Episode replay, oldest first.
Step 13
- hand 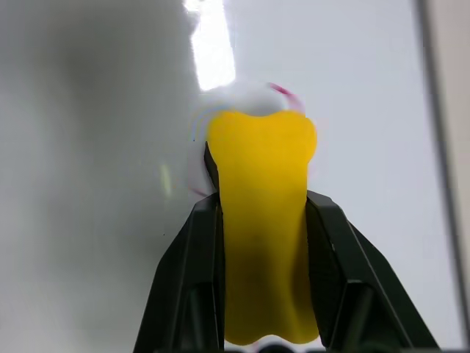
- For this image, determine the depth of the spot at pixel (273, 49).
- Approximately 10.7 centimetres.
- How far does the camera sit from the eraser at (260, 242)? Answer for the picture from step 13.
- Approximately 8.0 centimetres.
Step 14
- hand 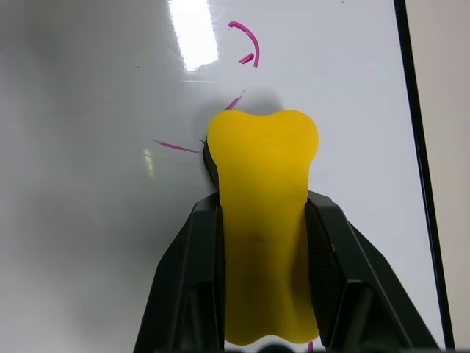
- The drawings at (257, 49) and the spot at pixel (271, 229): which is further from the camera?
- The drawings at (257, 49).
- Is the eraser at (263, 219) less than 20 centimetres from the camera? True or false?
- True.
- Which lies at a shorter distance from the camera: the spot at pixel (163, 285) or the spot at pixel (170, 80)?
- The spot at pixel (163, 285).
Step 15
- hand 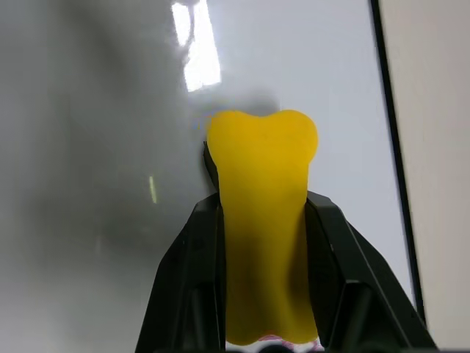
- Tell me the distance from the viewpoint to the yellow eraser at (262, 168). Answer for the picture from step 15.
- Approximately 8.4 centimetres.
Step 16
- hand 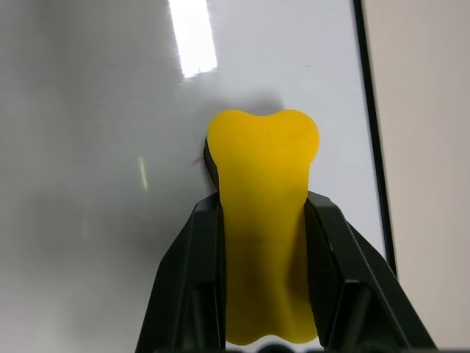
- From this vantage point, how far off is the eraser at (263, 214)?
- Approximately 8.2 centimetres.
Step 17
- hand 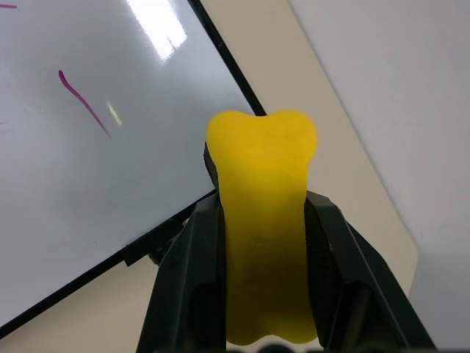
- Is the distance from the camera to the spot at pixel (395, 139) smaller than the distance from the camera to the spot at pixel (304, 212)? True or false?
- False.
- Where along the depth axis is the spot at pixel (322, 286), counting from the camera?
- Approximately 7.0 centimetres.
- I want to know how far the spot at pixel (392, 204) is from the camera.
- Approximately 44.2 centimetres.
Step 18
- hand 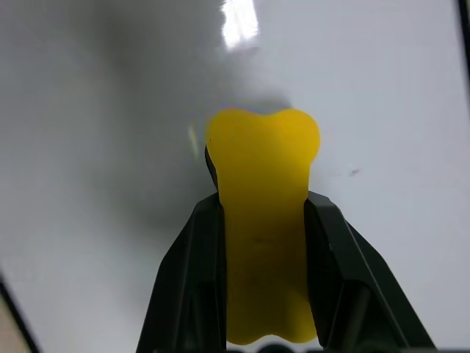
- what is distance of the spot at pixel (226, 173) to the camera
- Approximately 8.0 centimetres.
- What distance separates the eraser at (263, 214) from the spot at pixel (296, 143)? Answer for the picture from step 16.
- Approximately 2.3 centimetres.
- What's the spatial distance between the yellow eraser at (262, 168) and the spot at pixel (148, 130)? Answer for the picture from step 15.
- Approximately 4.4 centimetres.
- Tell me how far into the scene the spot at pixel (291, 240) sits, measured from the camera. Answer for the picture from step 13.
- Approximately 8.2 centimetres.
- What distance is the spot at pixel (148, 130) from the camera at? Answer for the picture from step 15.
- Approximately 10.1 centimetres.
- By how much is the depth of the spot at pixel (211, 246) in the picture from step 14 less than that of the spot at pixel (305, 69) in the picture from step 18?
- 3.5 centimetres.
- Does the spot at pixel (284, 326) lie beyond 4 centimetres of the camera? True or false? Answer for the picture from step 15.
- True.
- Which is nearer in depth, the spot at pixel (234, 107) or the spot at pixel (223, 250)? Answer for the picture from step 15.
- The spot at pixel (223, 250).
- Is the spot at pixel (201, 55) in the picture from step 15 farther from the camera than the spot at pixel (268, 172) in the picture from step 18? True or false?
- True.
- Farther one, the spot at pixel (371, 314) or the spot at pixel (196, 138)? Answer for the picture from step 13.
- The spot at pixel (196, 138).
